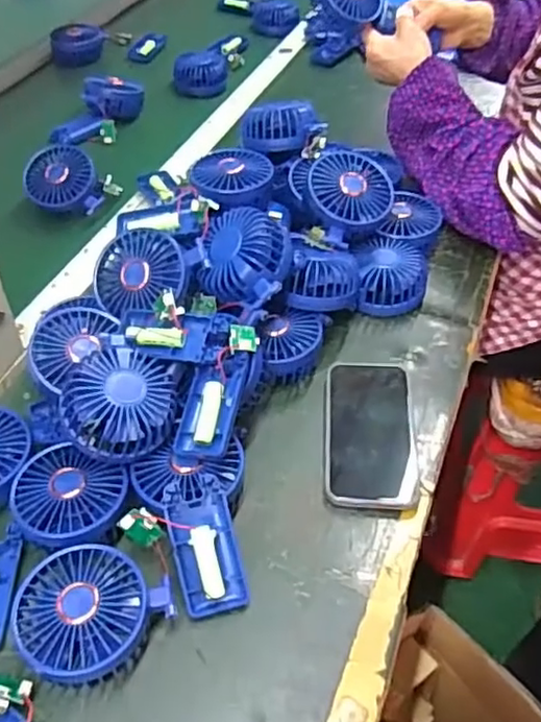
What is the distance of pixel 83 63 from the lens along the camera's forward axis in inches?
42.61

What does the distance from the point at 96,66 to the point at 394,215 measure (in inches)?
25.77

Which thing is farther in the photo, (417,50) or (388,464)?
(417,50)

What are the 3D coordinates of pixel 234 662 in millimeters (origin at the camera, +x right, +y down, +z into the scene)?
(-25, 204, 452)

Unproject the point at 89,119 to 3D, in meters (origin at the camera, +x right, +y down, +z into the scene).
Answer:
(-0.258, -0.343, 0.929)

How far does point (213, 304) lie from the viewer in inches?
23.52

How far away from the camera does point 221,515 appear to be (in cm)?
47.3

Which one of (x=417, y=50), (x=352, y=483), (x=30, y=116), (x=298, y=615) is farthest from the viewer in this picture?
(x=30, y=116)

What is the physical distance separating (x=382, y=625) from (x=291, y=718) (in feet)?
0.287

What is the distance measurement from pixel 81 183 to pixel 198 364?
0.367m

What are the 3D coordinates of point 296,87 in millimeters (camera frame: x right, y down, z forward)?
(39, -419, 1017)

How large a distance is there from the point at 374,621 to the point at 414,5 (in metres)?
0.715

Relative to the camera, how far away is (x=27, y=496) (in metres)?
0.490

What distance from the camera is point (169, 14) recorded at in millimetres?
1207

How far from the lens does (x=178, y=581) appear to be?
46.8cm

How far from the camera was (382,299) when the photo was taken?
26.23 inches

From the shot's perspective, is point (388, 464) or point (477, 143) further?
point (477, 143)

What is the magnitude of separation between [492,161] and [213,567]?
49.8cm

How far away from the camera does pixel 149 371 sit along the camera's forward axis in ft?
1.673

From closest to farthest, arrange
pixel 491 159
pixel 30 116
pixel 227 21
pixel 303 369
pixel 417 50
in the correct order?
pixel 303 369 → pixel 491 159 → pixel 417 50 → pixel 30 116 → pixel 227 21

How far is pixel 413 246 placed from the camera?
0.700m

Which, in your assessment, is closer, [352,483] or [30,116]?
[352,483]

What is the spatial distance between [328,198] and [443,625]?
57.7cm
